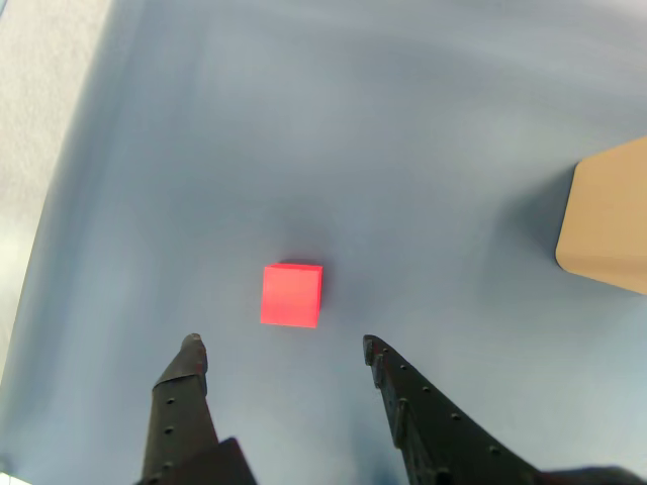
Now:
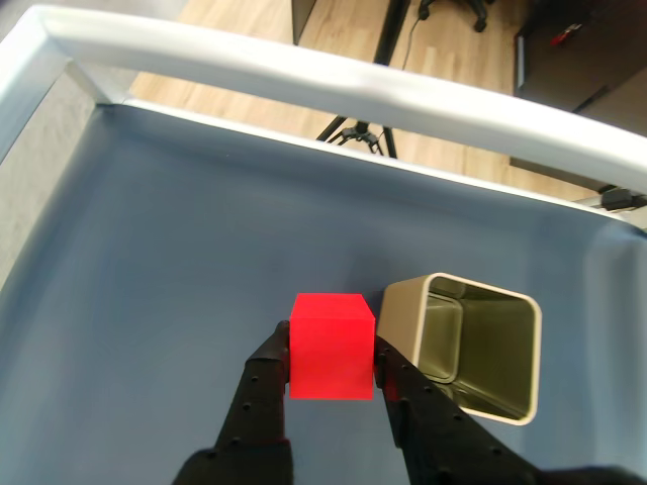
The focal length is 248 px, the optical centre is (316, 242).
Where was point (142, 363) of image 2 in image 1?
[235, 260]
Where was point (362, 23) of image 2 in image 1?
out of view
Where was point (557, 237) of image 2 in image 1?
out of view
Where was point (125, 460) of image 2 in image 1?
[221, 370]
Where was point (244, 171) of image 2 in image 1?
out of view
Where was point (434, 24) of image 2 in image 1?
out of view
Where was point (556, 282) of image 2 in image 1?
out of view
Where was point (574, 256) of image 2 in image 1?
out of view
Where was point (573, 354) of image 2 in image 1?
out of view
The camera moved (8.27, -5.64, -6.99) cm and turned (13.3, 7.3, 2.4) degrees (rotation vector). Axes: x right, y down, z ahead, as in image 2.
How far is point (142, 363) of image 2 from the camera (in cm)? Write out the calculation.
Match in image 1: (235, 260)
Lens distortion: small
Corrected for the turn = (235, 260) rotated by (-13.3, -7.3, -2.4) degrees = (195, 327)
Disparity in x = 195 − 142 = 53 px
Pixels from centre = 195 − 316 = -121 px
Depth = (focal length × move right − pixels from centre × move ahead) / disparity = (248 × 8.27 − (-121) × (-6.99)) / 53 = (2050.96 − 845.79) / 53 = 1205.17 / 53 = 22.7 cm
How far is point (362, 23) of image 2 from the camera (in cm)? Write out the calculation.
Match in image 1: out of view, so can't triangulate
Depth by eye ≈ 95.6 cm
